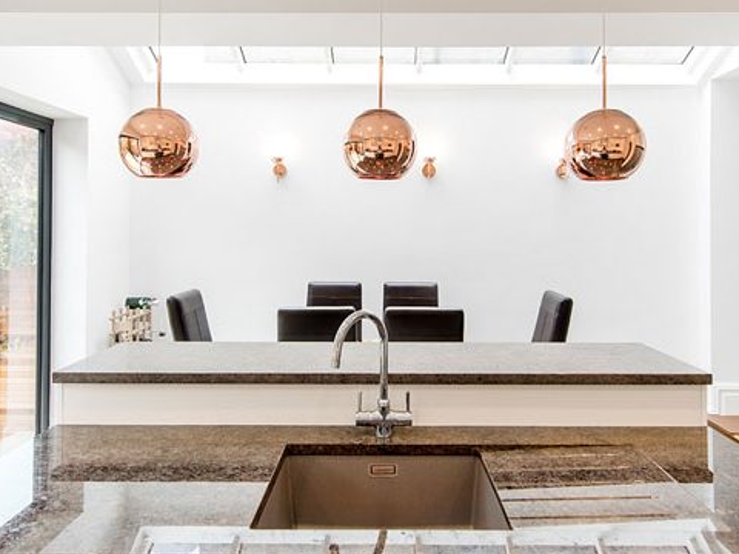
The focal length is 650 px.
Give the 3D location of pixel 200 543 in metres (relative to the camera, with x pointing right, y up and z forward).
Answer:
(-0.30, -0.48, 1.23)

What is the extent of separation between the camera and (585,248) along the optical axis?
5309 millimetres

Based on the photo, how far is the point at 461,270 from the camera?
17.6 feet

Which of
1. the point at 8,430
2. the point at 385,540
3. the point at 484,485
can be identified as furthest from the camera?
the point at 8,430

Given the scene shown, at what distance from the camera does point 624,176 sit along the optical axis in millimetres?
2221

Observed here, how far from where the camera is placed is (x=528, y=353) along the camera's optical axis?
225 cm

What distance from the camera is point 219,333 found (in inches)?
215

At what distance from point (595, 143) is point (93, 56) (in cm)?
368

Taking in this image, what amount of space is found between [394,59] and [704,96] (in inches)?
97.6

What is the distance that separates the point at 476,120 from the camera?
5.26 m

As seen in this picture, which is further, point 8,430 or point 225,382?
point 8,430

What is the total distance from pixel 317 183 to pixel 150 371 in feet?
11.7

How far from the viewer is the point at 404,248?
17.6 ft

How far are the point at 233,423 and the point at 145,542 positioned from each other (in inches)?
28.3

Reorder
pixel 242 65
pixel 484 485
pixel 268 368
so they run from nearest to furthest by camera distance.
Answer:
pixel 484 485 < pixel 268 368 < pixel 242 65

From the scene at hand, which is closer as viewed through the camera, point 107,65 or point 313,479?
point 313,479

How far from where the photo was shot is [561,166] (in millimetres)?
5191

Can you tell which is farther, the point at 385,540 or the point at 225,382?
the point at 225,382

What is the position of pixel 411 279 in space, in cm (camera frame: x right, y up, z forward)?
(35, -1, 538)

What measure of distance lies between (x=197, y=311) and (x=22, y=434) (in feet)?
4.66

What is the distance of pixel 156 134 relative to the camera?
2111 millimetres

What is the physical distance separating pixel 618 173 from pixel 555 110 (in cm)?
332

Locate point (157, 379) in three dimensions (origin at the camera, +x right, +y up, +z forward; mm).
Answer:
(-610, -290, 1932)
